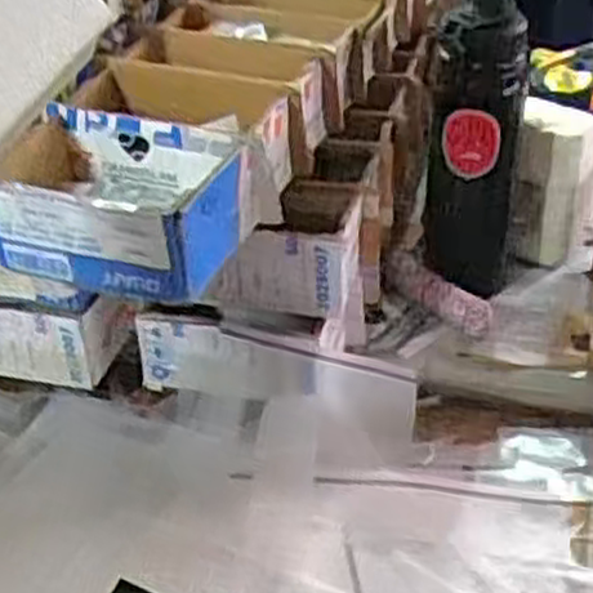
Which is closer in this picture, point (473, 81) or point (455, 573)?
point (455, 573)

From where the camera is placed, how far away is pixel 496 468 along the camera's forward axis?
787 millimetres

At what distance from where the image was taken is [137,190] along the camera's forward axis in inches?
29.46

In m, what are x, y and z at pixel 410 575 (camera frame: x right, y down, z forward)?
(0.082, 0.200, 0.700)

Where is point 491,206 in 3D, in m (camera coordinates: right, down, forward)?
(0.186, -0.085, 0.937)

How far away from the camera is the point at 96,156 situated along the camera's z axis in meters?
0.756

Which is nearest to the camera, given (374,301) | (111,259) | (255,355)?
(111,259)

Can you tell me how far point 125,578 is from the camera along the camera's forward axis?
28.53 inches

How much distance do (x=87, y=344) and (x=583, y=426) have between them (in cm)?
41.5

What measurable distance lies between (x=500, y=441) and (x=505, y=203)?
24.2 centimetres

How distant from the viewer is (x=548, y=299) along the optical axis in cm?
91.3

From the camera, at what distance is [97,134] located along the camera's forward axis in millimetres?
745

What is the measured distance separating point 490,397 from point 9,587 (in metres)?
0.410

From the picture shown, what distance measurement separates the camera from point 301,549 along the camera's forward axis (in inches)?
28.31

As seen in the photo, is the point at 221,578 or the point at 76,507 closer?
the point at 221,578

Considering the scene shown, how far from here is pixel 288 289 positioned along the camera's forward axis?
0.771 m

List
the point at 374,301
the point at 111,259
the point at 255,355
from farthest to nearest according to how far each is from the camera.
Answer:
the point at 374,301, the point at 255,355, the point at 111,259

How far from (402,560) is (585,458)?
18.6cm

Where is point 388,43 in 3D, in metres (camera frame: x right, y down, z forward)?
(0.088, -0.239, 0.942)

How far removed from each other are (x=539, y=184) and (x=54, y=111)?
0.433 metres

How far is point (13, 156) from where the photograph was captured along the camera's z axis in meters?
0.748

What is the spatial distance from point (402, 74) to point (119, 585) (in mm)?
551
